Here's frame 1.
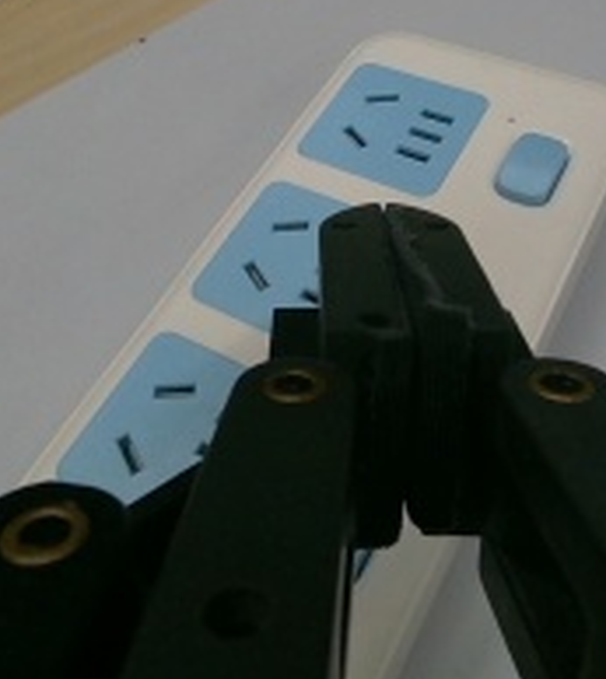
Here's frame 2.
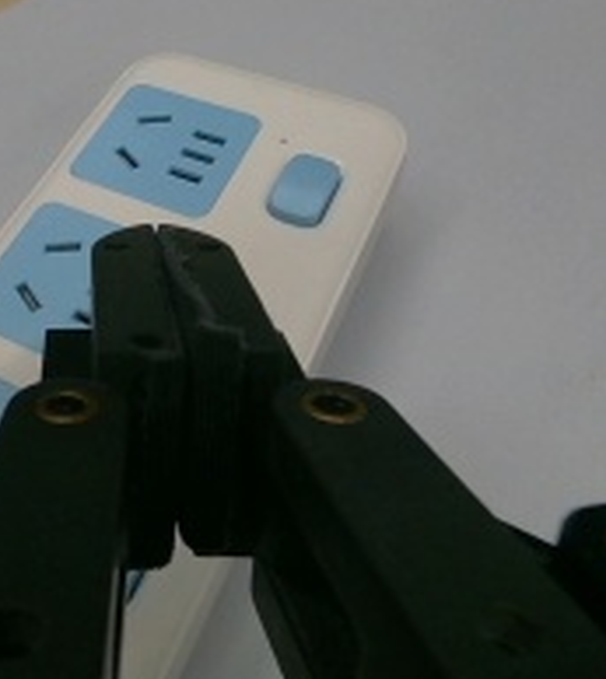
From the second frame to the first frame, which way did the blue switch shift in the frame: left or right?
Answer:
right
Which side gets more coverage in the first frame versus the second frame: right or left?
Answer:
left
